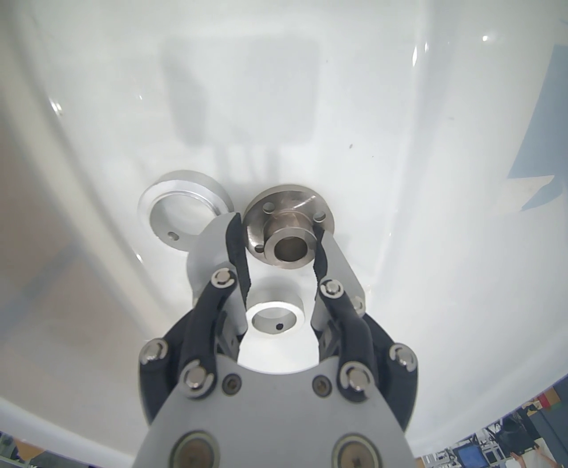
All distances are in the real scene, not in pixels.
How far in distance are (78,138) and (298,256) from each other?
0.132 metres

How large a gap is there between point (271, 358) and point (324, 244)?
182mm

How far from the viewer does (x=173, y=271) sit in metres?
0.151

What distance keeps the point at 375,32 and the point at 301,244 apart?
0.104 m

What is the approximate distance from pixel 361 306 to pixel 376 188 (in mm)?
71

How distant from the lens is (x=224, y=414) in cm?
5.2

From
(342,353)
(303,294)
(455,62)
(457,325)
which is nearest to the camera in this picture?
(342,353)

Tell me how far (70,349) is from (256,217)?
4.60 inches

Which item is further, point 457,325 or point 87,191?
point 457,325

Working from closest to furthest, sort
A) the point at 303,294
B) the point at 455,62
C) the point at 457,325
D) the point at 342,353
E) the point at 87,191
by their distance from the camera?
the point at 342,353
the point at 455,62
the point at 87,191
the point at 303,294
the point at 457,325

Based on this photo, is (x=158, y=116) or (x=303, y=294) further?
(x=303, y=294)

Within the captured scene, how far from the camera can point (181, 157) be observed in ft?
0.351

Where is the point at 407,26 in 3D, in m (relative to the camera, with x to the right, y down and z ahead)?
(0.054, -0.088, 0.080)

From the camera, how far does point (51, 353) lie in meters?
0.086

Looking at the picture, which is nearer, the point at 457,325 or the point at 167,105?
the point at 167,105

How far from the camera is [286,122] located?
3.95 inches

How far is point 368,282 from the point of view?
16.7cm

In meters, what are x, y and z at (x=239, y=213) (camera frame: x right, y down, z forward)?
(-0.022, -0.013, 0.123)

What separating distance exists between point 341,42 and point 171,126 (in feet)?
0.273

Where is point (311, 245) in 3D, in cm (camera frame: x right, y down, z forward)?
(2.0, 0.5, 12.5)

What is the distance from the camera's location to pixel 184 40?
81 mm

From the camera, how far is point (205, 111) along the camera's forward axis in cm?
9.6

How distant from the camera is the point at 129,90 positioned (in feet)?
0.293
